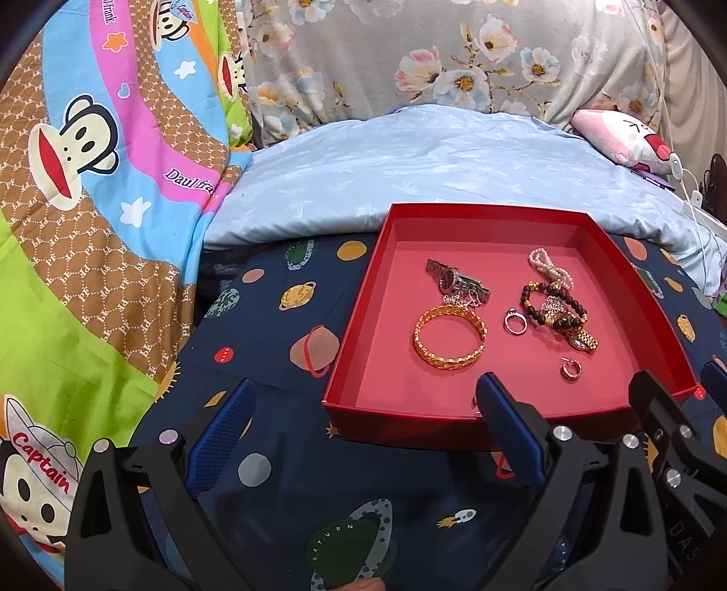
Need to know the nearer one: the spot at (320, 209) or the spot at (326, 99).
spot at (320, 209)

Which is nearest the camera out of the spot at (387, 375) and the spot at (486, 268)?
spot at (387, 375)

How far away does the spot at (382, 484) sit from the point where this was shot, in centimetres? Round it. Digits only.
13

